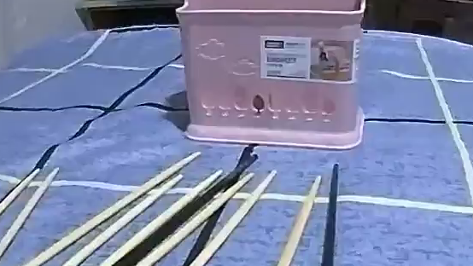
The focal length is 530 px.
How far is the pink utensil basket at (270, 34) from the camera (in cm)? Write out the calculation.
Real size: about 13.9 cm
Opposite edges: (184, 54), (359, 57)
Size in the image = sqrt((359 - 184)^2 + (57 - 54)^2) = 175 px
Distance from the camera = focal length * real size / size in the image = 530 * 13.9 / 175 = 42.1 cm
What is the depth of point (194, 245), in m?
0.306
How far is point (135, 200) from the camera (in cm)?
35.5
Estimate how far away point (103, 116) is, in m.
0.497
